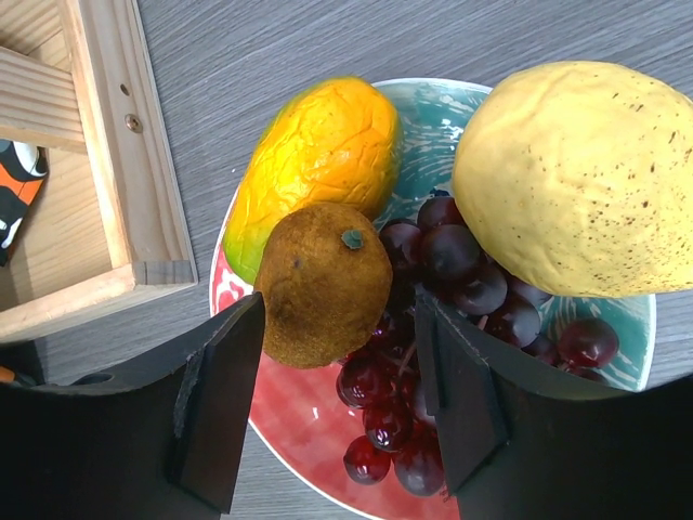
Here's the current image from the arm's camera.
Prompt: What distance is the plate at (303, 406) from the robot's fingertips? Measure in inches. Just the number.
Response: 4.3

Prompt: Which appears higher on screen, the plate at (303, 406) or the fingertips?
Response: the fingertips

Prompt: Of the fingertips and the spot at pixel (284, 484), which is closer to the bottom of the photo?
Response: the spot at pixel (284, 484)

